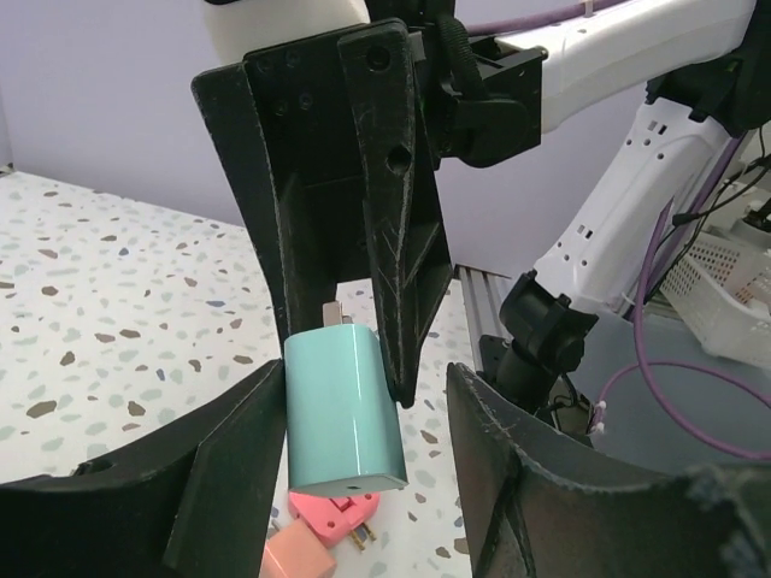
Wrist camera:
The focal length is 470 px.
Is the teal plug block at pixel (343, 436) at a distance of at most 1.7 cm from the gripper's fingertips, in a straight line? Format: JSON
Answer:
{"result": false}
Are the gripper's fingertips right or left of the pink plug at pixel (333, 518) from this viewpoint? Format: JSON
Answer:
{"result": "right"}
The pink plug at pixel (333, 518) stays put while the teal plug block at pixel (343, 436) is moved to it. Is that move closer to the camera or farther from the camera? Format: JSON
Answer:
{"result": "farther"}
